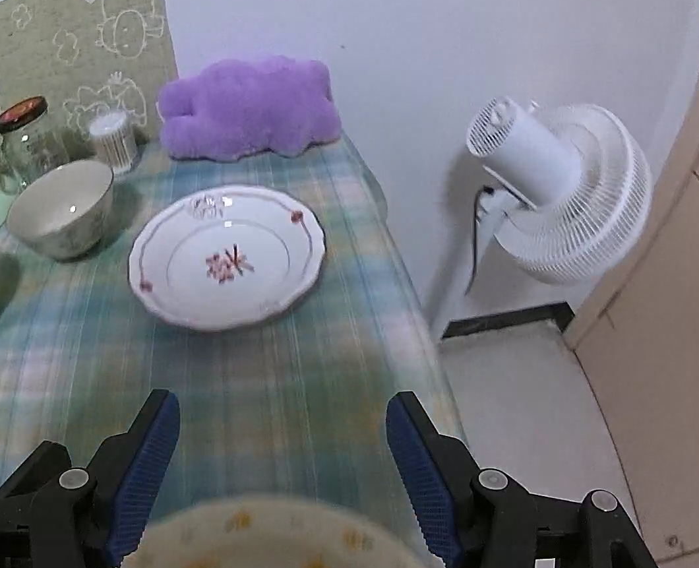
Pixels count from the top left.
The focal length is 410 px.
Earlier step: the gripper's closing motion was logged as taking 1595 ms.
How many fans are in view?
There is one fan.
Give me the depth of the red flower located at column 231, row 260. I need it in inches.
Roughly 14.3 inches.
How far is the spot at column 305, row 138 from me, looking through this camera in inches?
18.8 inches or so.
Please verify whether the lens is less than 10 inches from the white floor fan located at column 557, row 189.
no
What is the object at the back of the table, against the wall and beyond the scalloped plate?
It is a fluffy purple plush item, like a small cushion.
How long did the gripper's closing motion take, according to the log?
1595 ms
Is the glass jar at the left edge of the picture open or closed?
The jar is closed with a lid.
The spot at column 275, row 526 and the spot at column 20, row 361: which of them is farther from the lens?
That's the spot at column 20, row 361.
